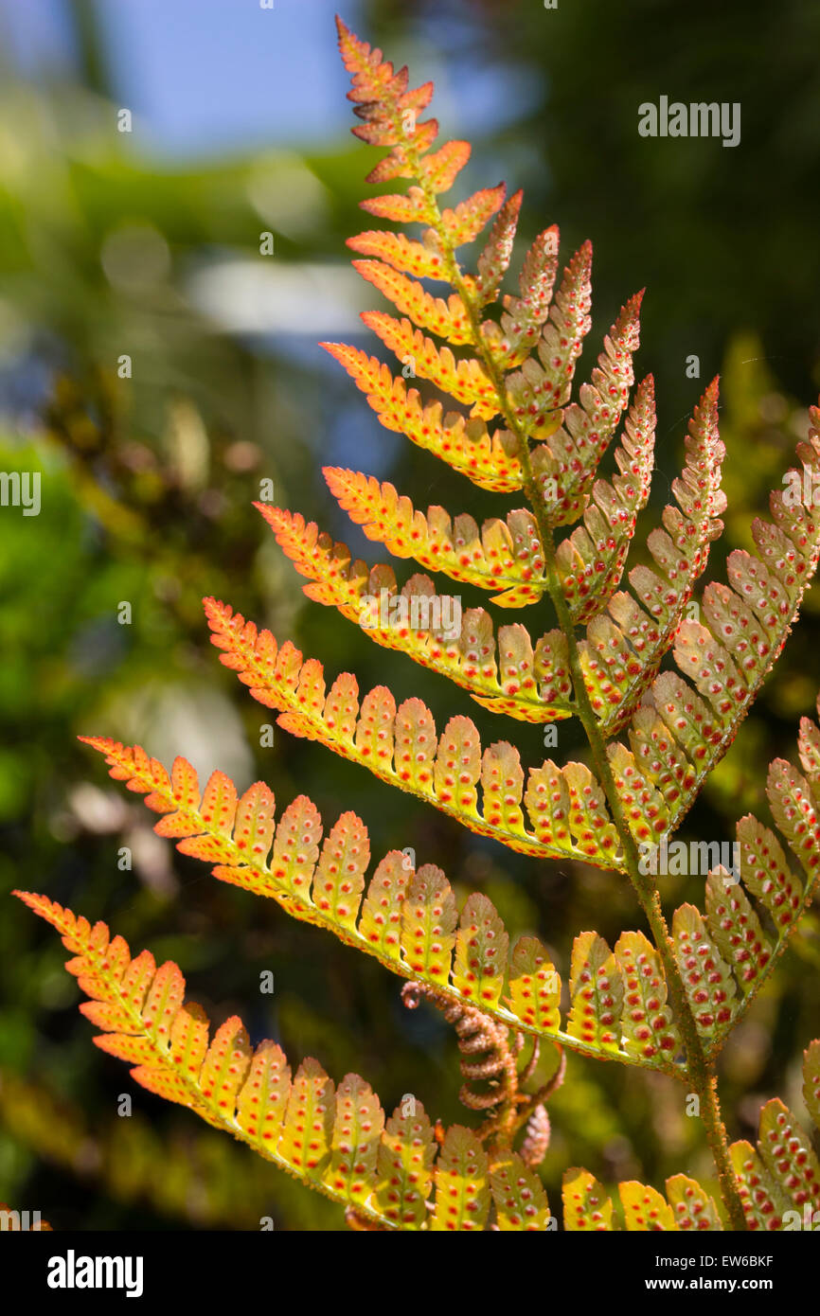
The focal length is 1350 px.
[request] Next: overall length of the fern frond at (362, 911). [cm]
[reply] About 8.5 cm
